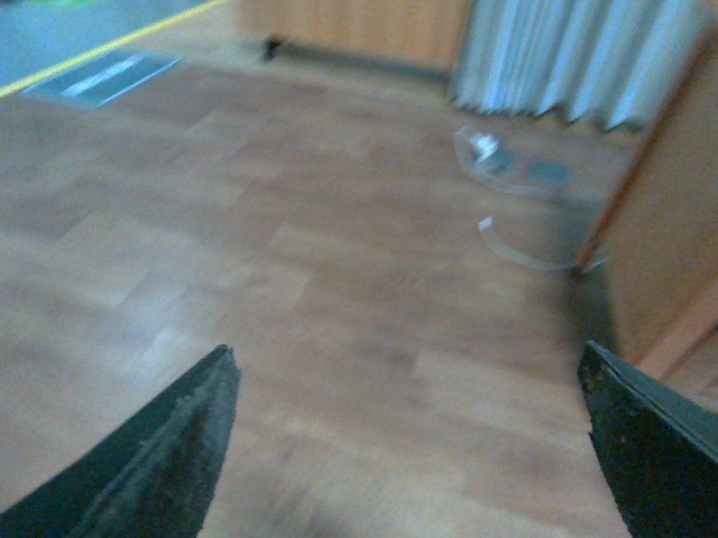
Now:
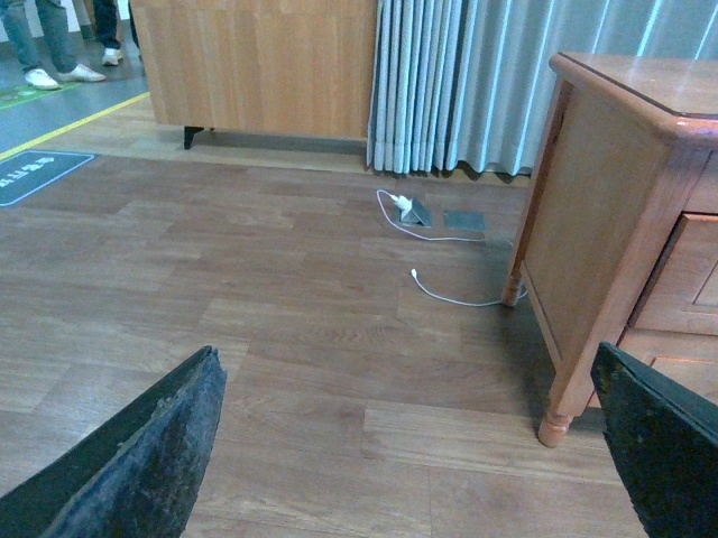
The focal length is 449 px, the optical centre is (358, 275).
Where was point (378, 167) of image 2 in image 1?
[463, 101]
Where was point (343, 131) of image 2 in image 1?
[431, 56]
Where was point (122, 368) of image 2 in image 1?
[194, 280]
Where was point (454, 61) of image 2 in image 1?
out of view
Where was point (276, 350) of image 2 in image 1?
[337, 283]
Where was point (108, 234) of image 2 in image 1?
[187, 145]
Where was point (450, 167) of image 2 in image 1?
[542, 110]
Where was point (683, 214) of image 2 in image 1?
out of view
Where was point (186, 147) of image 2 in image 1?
[268, 58]
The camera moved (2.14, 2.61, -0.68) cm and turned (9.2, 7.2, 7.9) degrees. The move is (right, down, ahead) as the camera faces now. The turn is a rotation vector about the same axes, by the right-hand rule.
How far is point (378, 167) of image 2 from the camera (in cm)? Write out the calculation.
Same point in image 1: (463, 101)
Lens distortion: small
Corrected for the turn = (463, 101) rotated by (-9.2, -7.2, -7.9) degrees = (383, 174)
Disparity in y = 174 − 167 = 7 px, too small to triangulate
Estimated depth ≈ 165.7 cm
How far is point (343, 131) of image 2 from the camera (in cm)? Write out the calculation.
Same point in image 1: (431, 56)
Lens distortion: small
Corrected for the turn = (431, 56) rotated by (-9.2, -7.2, -7.9) degrees = (348, 137)
Disparity in y = 137 − 131 = 6 px, too small to triangulate
Estimated depth ≈ 171.2 cm
